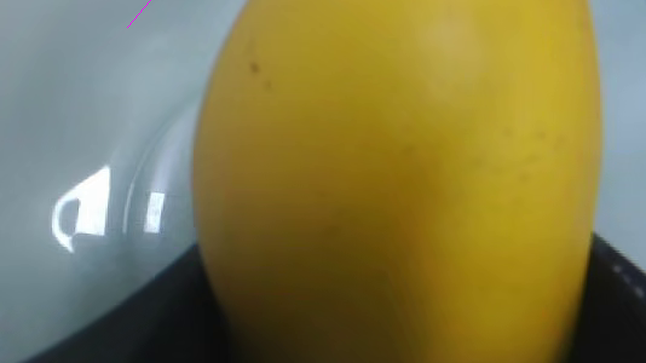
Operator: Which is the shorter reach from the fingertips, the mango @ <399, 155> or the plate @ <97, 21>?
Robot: the mango
